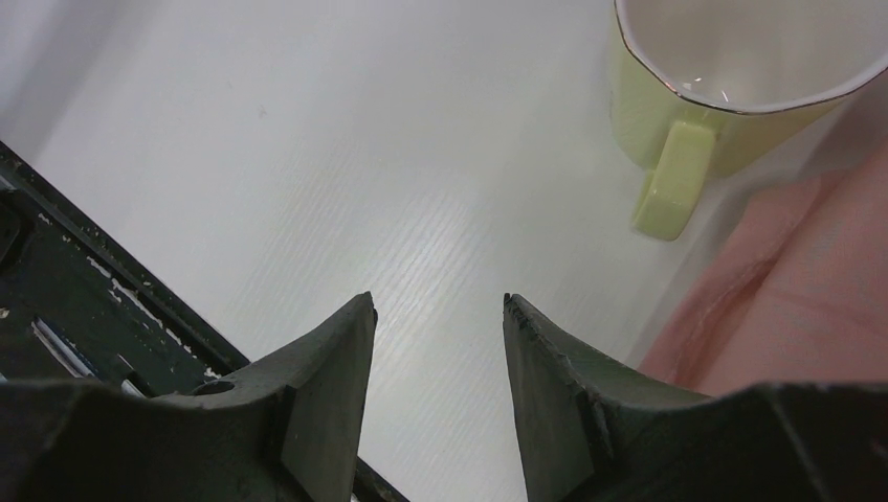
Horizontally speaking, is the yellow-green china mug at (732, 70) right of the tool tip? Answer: yes
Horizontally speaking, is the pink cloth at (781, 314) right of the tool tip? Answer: yes
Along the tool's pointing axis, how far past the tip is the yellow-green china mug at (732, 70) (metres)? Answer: about 0.134 m
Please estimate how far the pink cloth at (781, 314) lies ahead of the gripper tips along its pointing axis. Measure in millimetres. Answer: about 12 mm
